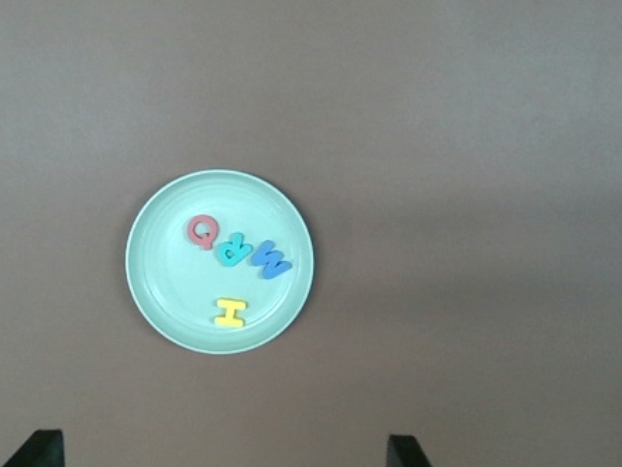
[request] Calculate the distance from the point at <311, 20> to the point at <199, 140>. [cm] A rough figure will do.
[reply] About 17cm, straight-line.
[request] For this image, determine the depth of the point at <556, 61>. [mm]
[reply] Depth: 618mm.
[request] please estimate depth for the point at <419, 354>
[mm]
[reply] Roughly 643mm.
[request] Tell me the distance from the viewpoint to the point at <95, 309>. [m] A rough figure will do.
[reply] Estimated at 0.59m.
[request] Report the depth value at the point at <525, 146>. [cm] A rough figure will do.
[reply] The camera is 63cm from the point at <525, 146>.
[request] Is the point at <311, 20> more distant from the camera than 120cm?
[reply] No
